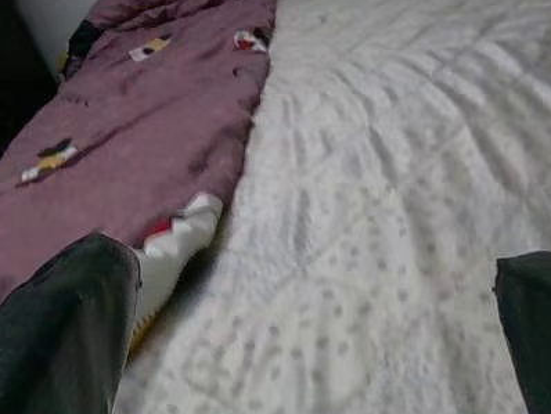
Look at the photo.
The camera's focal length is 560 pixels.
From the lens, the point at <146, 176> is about 55 cm away.
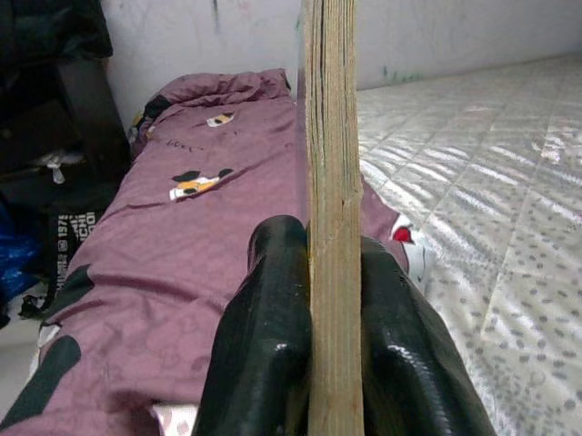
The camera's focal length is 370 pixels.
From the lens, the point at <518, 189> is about 51 cm away.
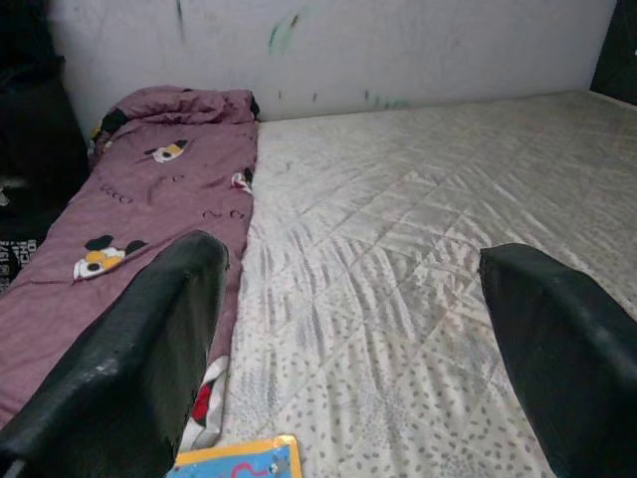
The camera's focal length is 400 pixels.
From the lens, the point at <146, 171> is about 106 cm away.
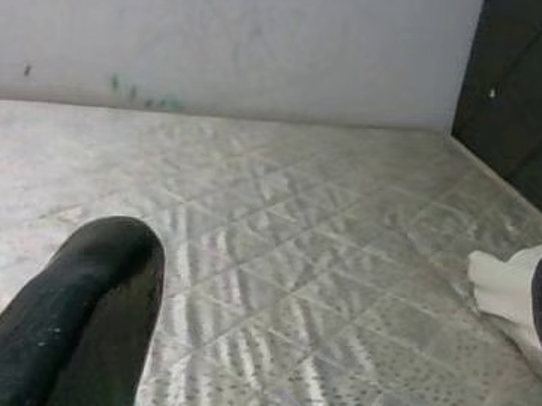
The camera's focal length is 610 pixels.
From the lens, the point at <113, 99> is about 146 cm away.
